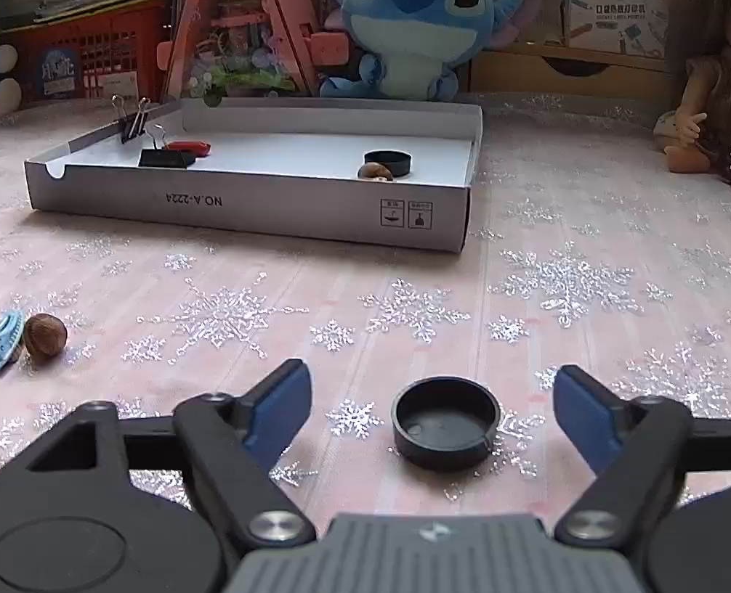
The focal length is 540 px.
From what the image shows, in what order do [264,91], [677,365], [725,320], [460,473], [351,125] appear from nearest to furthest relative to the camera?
1. [460,473]
2. [677,365]
3. [725,320]
4. [351,125]
5. [264,91]

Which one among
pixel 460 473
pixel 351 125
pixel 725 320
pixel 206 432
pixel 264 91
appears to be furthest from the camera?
pixel 264 91

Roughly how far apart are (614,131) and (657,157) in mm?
76

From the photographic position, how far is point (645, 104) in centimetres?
51.5

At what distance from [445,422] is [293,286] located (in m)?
0.109

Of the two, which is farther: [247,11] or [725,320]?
[247,11]

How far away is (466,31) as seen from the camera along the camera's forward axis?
455mm

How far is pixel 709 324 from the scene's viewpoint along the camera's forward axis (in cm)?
21.3

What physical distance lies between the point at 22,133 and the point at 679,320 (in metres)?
0.684

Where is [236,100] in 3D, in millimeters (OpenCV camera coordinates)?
(-131, -188, 498)

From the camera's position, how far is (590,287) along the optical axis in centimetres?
24.6

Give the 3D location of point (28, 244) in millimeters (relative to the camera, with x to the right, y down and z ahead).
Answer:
(-211, -26, 289)

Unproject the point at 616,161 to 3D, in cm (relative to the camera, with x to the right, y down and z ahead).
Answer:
(21.8, -11.7, 42.7)

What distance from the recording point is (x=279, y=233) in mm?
293

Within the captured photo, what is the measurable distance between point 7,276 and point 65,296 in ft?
0.190

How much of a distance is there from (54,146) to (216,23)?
216 millimetres

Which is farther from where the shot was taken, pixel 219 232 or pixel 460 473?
pixel 219 232

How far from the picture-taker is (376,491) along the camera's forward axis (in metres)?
0.153

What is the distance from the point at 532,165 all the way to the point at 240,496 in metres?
0.393

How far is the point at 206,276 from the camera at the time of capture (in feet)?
0.845

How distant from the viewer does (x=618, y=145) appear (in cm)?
47.2

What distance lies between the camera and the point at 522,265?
0.267 metres

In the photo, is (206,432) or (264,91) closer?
(206,432)
